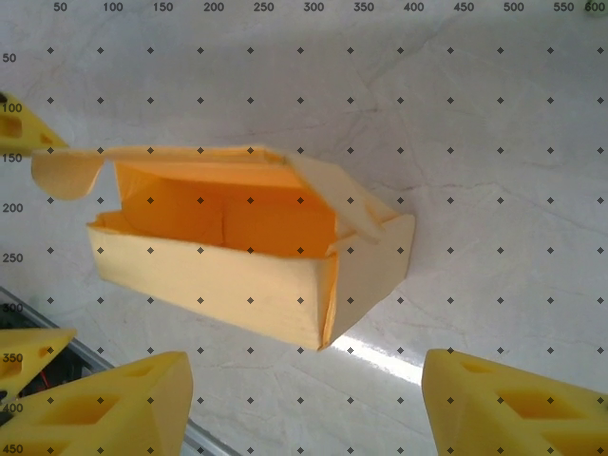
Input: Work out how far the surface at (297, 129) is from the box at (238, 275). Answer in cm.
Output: Approx. 14.3 centimeters.
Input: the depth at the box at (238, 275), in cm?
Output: Approx. 15.4 centimeters.
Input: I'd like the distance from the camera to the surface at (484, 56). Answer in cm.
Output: Approx. 20.1 centimeters.
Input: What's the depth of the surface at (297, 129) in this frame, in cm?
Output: Approx. 26.2 centimeters.
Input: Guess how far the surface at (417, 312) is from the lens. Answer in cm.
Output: Approx. 22.5 centimeters.
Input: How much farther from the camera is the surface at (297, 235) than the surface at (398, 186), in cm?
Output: Approx. 3.6 centimeters.
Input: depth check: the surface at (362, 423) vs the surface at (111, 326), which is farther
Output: The surface at (111, 326).
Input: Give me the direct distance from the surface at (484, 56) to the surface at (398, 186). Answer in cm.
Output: Approx. 8.3 centimeters.
